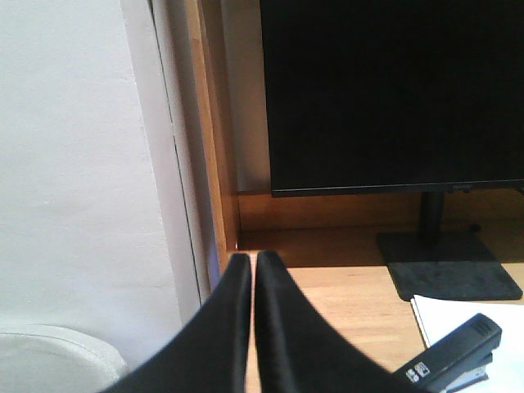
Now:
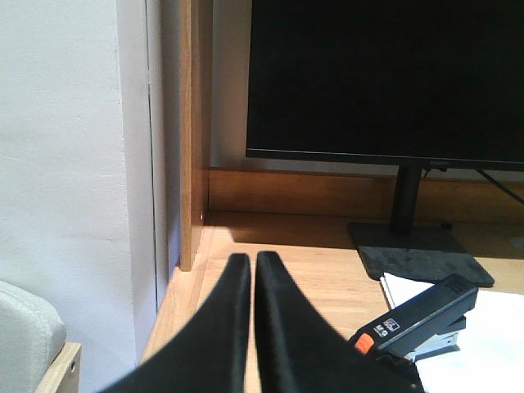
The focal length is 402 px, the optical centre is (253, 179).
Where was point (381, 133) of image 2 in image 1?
[401, 164]
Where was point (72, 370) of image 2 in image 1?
out of view
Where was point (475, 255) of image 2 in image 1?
[503, 262]
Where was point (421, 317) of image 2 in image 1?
[449, 361]
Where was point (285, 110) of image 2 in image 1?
[305, 152]
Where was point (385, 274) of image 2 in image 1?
[415, 296]
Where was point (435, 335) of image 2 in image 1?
[463, 373]
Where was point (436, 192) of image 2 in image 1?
[463, 196]
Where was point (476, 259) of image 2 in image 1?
[504, 267]
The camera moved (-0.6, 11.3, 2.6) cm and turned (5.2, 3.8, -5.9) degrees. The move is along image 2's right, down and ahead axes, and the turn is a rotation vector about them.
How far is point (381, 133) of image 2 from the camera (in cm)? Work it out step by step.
In image 1: (401, 164)
Lens distortion: small
With the camera's turn undone = (401, 164) rotated by (-5.2, -3.8, 5.9) degrees = (371, 214)
Shift in y = 214 - 133 = 81 px
Pixels from centre = 214 - 179 = 35 px
Depth = (focal length × move down - pixels from centre × move ahead) / shift = (402 × 11.3 - 35 × 2.6) / 81 = (4542.6 - 91) / 81 = 4451.6 / 81 = 55.0 cm
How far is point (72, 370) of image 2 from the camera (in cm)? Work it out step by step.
In image 1: out of view, so can't triangulate
Estimated depth ≈ 51.6 cm
